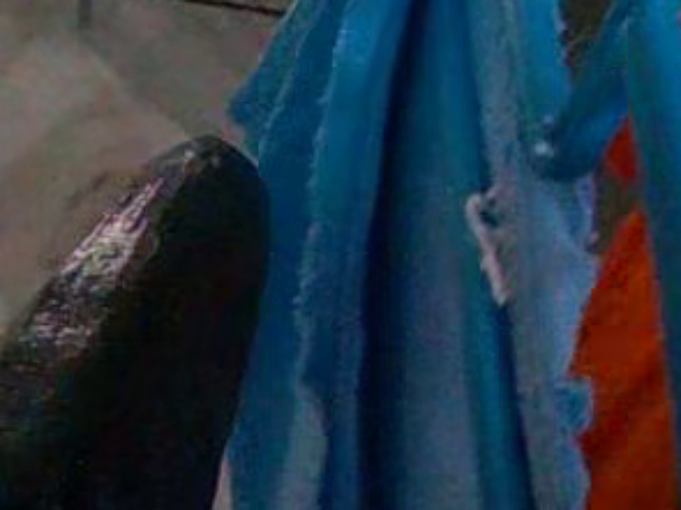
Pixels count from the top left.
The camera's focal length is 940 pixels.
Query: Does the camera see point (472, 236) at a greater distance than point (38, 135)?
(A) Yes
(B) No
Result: B
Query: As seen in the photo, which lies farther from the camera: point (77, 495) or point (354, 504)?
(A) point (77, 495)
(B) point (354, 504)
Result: B
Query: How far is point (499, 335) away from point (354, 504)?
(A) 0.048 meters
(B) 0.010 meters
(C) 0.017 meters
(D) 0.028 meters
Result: A
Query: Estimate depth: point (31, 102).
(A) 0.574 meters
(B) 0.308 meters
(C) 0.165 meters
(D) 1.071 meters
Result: D
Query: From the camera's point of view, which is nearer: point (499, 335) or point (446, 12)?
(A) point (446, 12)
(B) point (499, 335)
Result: B
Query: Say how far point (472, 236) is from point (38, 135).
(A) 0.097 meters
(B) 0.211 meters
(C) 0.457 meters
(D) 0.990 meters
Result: D
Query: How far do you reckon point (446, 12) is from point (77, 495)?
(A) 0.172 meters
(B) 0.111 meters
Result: B
